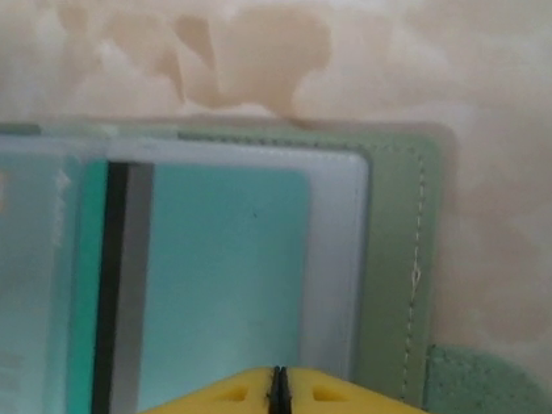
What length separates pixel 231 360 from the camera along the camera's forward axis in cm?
11.0

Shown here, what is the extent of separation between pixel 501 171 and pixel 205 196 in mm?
61

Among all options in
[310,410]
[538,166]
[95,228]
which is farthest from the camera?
[95,228]

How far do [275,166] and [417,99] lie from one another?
0.032 m

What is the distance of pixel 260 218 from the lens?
10.9 cm

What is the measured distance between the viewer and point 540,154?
0.099 meters

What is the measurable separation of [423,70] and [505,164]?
2.5cm

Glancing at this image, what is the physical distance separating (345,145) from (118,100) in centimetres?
6.0

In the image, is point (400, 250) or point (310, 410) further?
point (400, 250)

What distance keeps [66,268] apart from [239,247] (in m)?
0.045

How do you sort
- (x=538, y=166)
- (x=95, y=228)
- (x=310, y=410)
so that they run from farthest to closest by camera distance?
(x=95, y=228) > (x=538, y=166) > (x=310, y=410)

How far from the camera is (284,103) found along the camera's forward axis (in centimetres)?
11.6

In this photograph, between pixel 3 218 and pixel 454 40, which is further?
pixel 3 218

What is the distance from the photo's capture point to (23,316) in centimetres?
12.8

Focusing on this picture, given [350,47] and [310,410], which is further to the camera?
[350,47]

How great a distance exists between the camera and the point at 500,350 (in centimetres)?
10.1

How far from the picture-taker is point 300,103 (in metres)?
0.114

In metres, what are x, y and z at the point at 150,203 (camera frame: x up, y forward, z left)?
(0.001, 0.117, 0.028)

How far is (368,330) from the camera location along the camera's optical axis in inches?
4.04

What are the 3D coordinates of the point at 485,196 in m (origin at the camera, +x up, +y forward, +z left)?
(0.002, 0.102, -0.041)

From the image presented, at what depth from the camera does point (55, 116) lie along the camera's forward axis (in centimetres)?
13.7

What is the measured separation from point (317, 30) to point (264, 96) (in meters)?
0.019

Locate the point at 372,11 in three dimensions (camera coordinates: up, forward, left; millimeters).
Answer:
(42, 109, -21)
